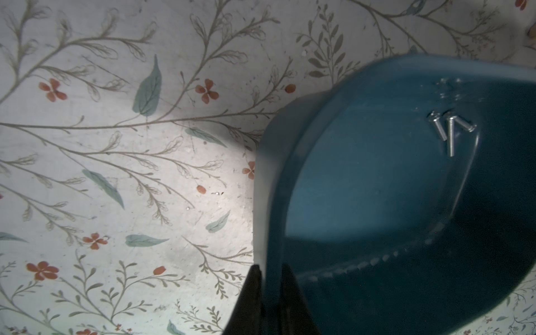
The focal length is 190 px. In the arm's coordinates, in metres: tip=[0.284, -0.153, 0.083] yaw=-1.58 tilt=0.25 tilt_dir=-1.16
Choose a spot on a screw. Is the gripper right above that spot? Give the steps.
Screw: pixel (434, 116)
Going straight down, the gripper lands at: (248, 199)
Offset right in the picture: about 0.154 m
Offset up in the picture: about 0.061 m
Picture right, in the arm's axes = (cos(yaw), sin(yaw)) = (cos(-1.58), sin(-1.58)) = (-0.009, -1.000)
Picture up, in the arm's axes = (-sin(yaw), cos(yaw)) = (1.000, -0.009)
Move = offset right * picture right + offset up * picture up = 0.154 * (-0.009, -1.000) + 0.061 * (1.000, -0.009) = (0.060, -0.155) m
Goal = tip + move = (0.284, -0.153) + (0.060, -0.155) = (0.344, -0.308) m
Length of the move = sqrt(0.060^2 + (-0.155)^2) = 0.166 m
Lined up (within 0.02 m)? 0.166 >= 0.02, so no
